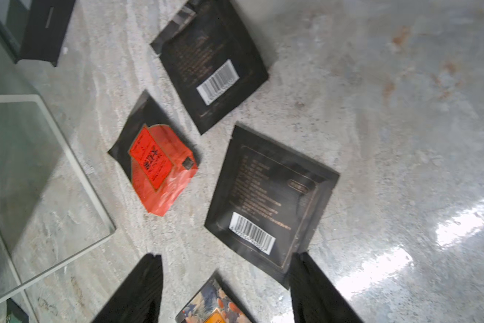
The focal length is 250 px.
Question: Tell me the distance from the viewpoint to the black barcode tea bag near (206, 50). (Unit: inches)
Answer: It's about 7.5 in away.

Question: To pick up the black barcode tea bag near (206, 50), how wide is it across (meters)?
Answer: Probably around 0.073 m.

